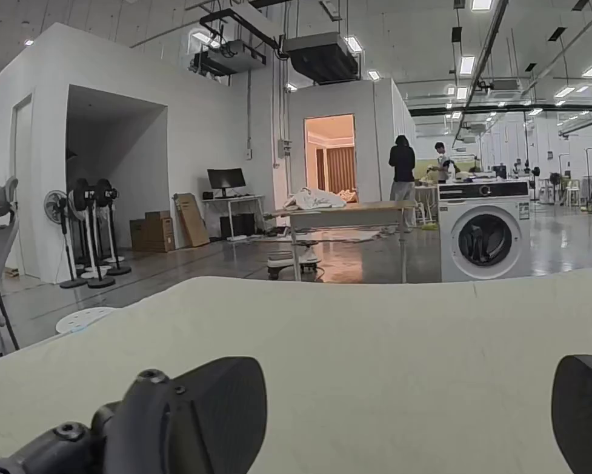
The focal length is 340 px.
measured depth of the spot at (274, 138) - 6.99 meters
foreground pick, the spot at (491, 405) vs the spot at (475, 291) - the spot at (491, 405)
the spot at (228, 100) observed depth - 6.85 meters
